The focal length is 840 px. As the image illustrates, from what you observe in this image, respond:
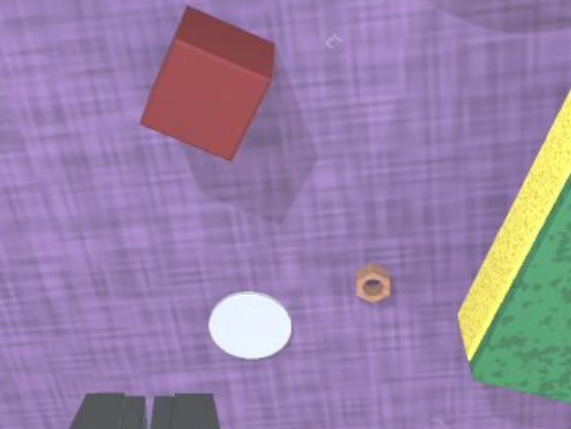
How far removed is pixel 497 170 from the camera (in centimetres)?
23.4

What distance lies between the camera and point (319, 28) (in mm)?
212

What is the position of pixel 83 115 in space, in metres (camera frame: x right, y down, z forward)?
(-0.055, -0.027, 0.226)

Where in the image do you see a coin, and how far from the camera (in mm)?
(249,324), 263 mm

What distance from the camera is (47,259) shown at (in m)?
0.253

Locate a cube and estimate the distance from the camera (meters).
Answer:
(209, 84), 0.194 meters

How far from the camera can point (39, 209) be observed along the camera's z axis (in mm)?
243

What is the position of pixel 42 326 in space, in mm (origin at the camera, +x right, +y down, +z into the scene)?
(-77, 35, 267)

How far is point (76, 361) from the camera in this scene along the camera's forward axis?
27.5cm

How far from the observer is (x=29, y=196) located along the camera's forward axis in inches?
9.49

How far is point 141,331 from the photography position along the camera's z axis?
0.878 ft

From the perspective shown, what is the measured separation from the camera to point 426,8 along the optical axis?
209 millimetres
